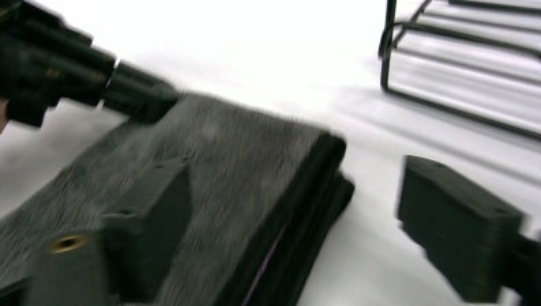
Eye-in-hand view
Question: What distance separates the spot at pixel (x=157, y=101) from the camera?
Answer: 0.185 m from the camera.

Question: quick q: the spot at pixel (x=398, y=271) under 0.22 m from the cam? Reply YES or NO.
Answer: YES

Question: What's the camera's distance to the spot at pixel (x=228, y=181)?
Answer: Close to 0.144 m.

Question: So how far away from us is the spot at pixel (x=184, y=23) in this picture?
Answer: About 0.290 m.

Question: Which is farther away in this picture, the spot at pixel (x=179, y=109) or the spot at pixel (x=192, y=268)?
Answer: It's the spot at pixel (x=179, y=109).

